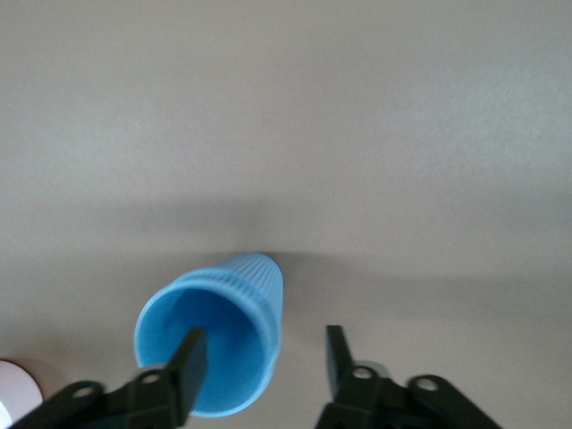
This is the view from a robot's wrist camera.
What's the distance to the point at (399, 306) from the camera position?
The point at (399, 306) lies at roughly 30.8 centimeters from the camera.
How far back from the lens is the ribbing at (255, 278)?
The camera is separated from the ribbing at (255, 278) by 23.5 centimeters.
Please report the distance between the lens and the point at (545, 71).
The distance from the camera to the point at (545, 71) is 26.4 centimeters.
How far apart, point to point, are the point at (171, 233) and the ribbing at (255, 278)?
The distance separating the point at (171, 233) and the ribbing at (255, 278) is roughly 13.7 centimeters.
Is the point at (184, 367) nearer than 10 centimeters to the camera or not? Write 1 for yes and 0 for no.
0
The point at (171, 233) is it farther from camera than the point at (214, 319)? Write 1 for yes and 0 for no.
1
